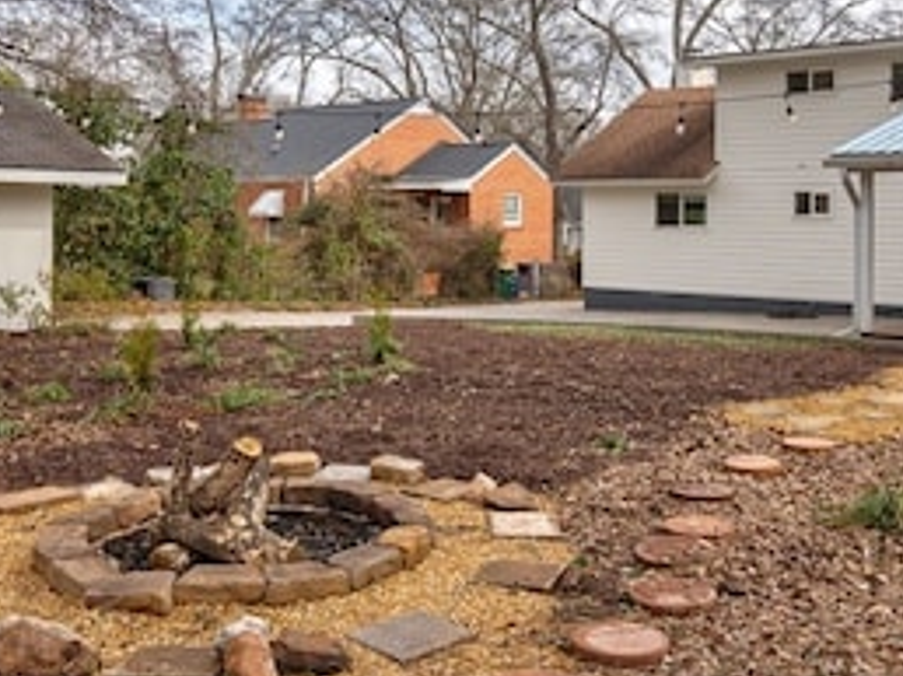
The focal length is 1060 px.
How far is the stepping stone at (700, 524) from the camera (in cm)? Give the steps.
Edge pixels: (655, 523), (736, 529)
True size ≈ 32.6 cm
Size in the image = √((736 - 655)² + (529 - 523)²) = 81 px
Depth = focal length · true size / size in the image = 1060 · 32.6 / 81 = 426.6 cm
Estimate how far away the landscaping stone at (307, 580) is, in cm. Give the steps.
Edge pixels: (263, 597), (353, 587)
True size ≈ 29.9 cm
Size in the image = √((353 - 263)² + (597 - 587)²) = 91 px
Depth = focal length · true size / size in the image = 1060 · 29.9 / 91 = 348.3 cm
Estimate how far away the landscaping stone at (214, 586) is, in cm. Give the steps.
Edge pixels: (173, 584), (266, 584)
True size ≈ 30.1 cm
Size in the image = 266 - 173 = 93 px
Depth = focal length · true size / size in the image = 1060 · 30.1 / 93 = 343.1 cm
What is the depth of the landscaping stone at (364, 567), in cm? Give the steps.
Edge pixels: (341, 574), (401, 549)
True size ≈ 22.4 cm
Size in the image = √((401 - 341)² + (574 - 549)²) = 65 px
Depth = focal length · true size / size in the image = 1060 · 22.4 / 65 = 365.3 cm
